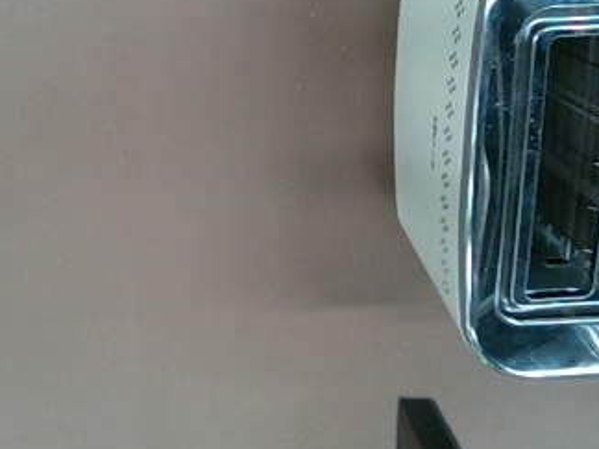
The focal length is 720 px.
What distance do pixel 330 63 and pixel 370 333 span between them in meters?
0.228

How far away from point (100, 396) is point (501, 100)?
0.422 meters

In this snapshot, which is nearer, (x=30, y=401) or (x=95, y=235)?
(x=95, y=235)

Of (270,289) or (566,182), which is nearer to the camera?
(566,182)

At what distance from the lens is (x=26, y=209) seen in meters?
0.526

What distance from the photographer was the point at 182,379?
0.604 meters

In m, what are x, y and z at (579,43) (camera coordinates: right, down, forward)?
(0.139, -0.091, 0.360)

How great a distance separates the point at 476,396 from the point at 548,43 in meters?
0.388

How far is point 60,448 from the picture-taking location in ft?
2.041

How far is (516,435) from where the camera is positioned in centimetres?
66.5

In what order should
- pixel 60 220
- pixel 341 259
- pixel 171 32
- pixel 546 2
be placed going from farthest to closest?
pixel 341 259 → pixel 60 220 → pixel 171 32 → pixel 546 2

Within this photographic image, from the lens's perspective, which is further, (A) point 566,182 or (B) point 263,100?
(B) point 263,100

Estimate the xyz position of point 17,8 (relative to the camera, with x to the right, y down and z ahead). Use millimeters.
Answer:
(-193, -148, 464)

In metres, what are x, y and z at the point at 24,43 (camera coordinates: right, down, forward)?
(-0.191, -0.126, 0.474)

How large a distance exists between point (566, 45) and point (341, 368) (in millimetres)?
341

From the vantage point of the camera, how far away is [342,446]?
2.135 feet

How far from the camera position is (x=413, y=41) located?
443 millimetres

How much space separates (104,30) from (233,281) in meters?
0.218

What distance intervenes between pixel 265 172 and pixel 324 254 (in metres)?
0.083

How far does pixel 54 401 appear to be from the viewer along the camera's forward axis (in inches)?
23.68

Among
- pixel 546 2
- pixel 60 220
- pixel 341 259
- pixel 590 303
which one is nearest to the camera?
pixel 546 2

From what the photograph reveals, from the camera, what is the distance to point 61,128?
19.80 inches

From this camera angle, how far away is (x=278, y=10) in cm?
48.5
